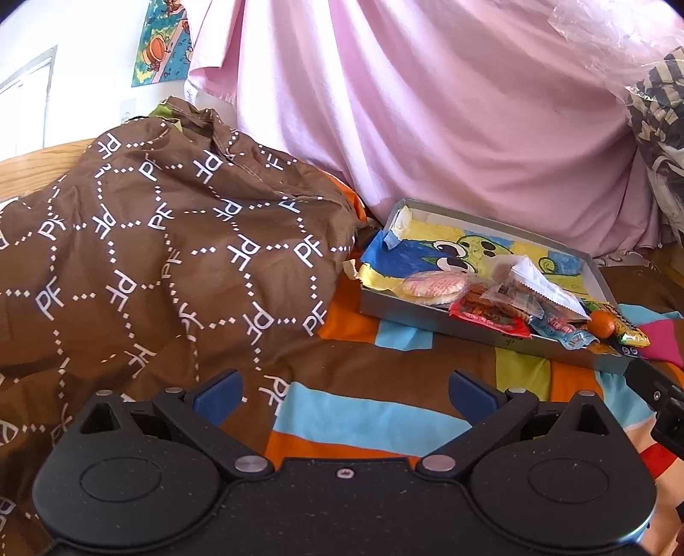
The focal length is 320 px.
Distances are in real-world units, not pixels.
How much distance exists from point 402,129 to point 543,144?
0.811ft

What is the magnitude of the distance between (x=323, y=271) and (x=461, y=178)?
0.944ft

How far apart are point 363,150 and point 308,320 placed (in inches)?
12.11

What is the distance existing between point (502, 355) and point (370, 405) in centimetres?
15.2

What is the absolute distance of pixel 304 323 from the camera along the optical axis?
0.311 metres

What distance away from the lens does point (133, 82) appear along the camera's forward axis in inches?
20.15

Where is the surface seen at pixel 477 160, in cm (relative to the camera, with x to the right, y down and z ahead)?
(21.3, -21.6, 45.1)

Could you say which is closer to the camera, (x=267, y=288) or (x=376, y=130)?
(x=267, y=288)

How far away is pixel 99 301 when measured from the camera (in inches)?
8.80

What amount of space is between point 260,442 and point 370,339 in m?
0.159

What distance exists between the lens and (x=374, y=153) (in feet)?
1.560

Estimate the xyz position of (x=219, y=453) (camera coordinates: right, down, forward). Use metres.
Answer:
(-0.029, 0.036, 0.063)

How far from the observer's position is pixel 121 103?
1.763ft

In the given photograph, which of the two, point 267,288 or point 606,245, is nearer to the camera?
point 267,288

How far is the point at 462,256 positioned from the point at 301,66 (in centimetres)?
39.3

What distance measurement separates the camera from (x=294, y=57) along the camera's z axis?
40.9cm

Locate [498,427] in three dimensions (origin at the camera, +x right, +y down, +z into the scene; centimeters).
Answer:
(4.1, 3.5, 7.3)

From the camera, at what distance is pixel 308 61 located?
405 millimetres

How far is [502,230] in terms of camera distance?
471mm

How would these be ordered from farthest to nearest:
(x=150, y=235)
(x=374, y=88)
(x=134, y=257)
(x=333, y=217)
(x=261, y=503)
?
(x=374, y=88)
(x=333, y=217)
(x=150, y=235)
(x=134, y=257)
(x=261, y=503)

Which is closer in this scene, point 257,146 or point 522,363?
point 522,363

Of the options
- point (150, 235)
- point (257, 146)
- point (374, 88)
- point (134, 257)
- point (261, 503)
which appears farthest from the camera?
point (374, 88)

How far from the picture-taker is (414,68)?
0.413m
